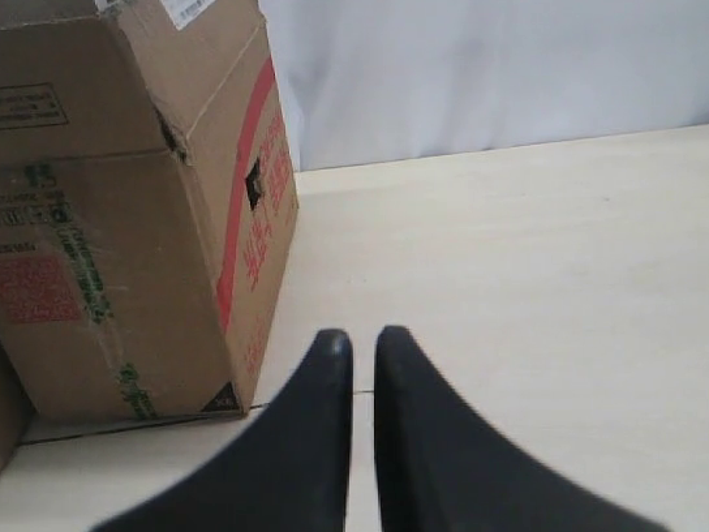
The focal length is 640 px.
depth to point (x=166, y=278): 32.3cm
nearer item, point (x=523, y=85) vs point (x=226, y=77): Point (x=226, y=77)
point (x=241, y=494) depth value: 6.4cm
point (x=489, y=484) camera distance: 6.8cm
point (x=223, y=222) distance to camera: 35.1cm
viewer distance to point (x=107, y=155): 28.9cm
